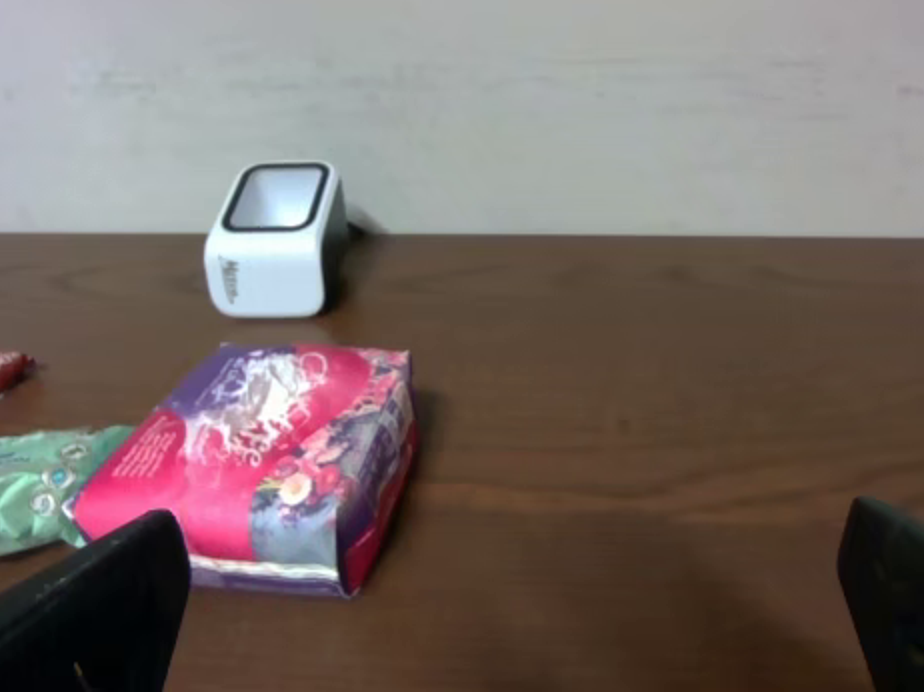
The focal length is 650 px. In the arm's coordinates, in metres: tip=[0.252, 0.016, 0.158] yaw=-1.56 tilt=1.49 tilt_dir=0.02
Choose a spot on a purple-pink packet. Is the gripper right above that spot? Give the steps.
Purple-pink packet: pixel (259, 463)
Where the gripper would land: below the image
Error right in the image ≈ -0.108 m
Error up in the image ≈ 0.145 m
Image right, in the arm's axes = (cos(yaw), sin(yaw)) = (cos(-1.56), sin(-1.56)) = (0.011, -1.000)
Image up, in the arm's axes = (-sin(yaw), cos(yaw)) = (1.000, 0.011)
Move = error right × image right + error up × image up = -0.108 × (0.011, -1.000) + 0.145 × (1.000, 0.011) = (0.144, 0.110) m
New position = tip + move = (0.252, 0.016) + (0.144, 0.110) = (0.396, 0.126) m
Distance to move = √(0.144² + 0.110²) = 0.181 m
Lined up (within 0.02 m)? 0.181 ≥ 0.02, so no
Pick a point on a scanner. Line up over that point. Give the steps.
Scanner: pixel (273, 237)
Where the gripper would land: below the image
Error right in the image ≈ -0.172 m
Error up in the image ≈ 0.373 m
Image right, in the arm's axes = (cos(yaw), sin(yaw)) = (cos(-1.56), sin(-1.56)) = (0.011, -1.000)
Image up, in the arm's axes = (-sin(yaw), cos(yaw)) = (1.000, 0.011)
Move = error right × image right + error up × image up = -0.172 × (0.011, -1.000) + 0.373 × (1.000, 0.011) = (0.371, 0.176) m
New position = tip + move = (0.252, 0.016) + (0.371, 0.176) = (0.623, 0.192) m
Distance to move = √(0.371² + 0.176²) = 0.411 m
Lined up before the move (within 0.02 m)? 0.411 ≥ 0.02, so no
